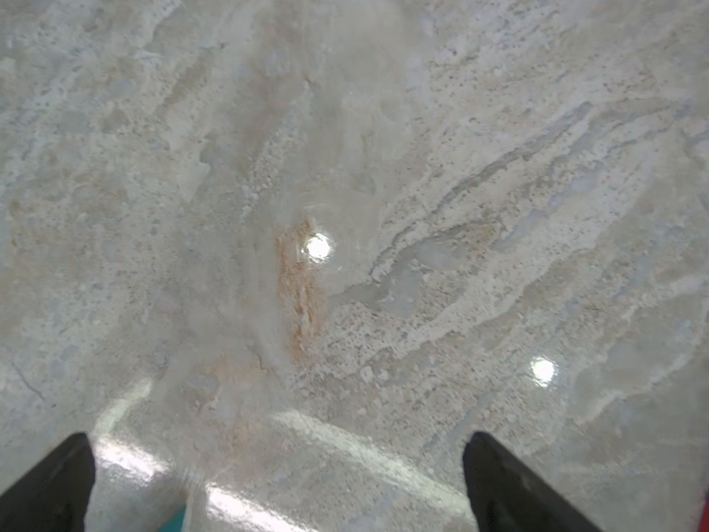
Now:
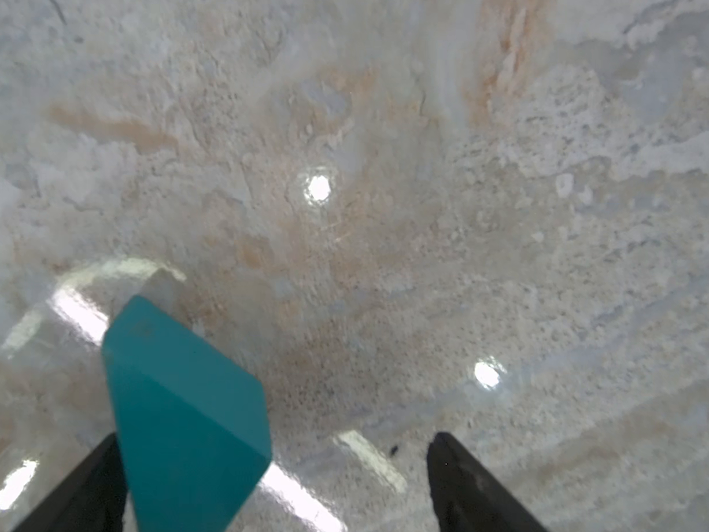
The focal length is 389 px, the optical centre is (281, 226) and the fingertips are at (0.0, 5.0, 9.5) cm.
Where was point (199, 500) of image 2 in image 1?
out of view
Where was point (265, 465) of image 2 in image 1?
out of view
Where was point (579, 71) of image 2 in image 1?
[350, 306]
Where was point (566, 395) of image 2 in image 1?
[422, 506]
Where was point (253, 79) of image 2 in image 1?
[156, 388]
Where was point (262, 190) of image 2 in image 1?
[179, 449]
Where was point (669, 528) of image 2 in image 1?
out of view
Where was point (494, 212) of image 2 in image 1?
[328, 407]
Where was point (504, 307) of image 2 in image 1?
[356, 463]
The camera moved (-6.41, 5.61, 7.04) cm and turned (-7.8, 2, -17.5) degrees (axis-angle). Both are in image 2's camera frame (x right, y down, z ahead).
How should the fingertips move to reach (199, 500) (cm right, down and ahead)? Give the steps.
Same point in image 1: out of view, so can't triangulate
Depth by eye ≈ 7.6 cm
Right of the camera ≈ -1.6 cm
Down from the camera ≈ 5.0 cm
From the fingertips = (right, down, depth) - fingertips = (-1.6, 5.0, 7.6) - (0.0, 5.0, 9.5) = (-1.6, 0.0, -1.9) cm
Would the fingertips close on that exact spot? yes
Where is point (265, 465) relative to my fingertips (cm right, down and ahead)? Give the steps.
Same point in image 1: out of view, so can't triangulate
Depth by eye ≈ 7.6 cm
Right of the camera ≈ -0.3 cm
Down from the camera ≈ 4.4 cm
From the fingertips = (right, down, depth) - fingertips = (-0.3, 4.4, 7.6) - (0.0, 5.0, 9.5) = (-0.3, -0.6, -1.9) cm
Would the fingertips close on that exact spot? maybe
